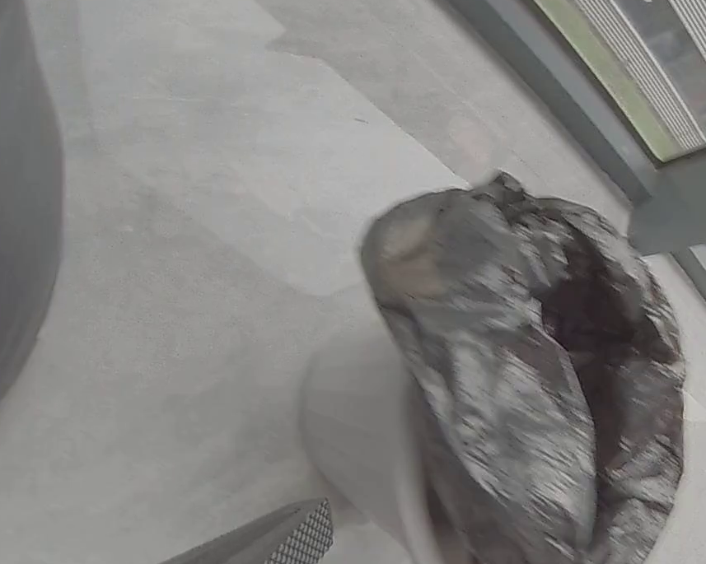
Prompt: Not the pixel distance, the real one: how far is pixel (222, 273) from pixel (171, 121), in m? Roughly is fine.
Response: I get 0.13 meters.

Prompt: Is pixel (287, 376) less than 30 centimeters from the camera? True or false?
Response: False

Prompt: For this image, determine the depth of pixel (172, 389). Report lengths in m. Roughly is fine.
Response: It's 0.34 meters away.

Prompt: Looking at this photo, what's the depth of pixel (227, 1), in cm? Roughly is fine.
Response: 39 centimeters or so.

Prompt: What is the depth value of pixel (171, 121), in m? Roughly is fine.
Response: Roughly 0.36 meters from the viewpoint.

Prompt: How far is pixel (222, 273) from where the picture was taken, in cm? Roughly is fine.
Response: 37 centimeters.

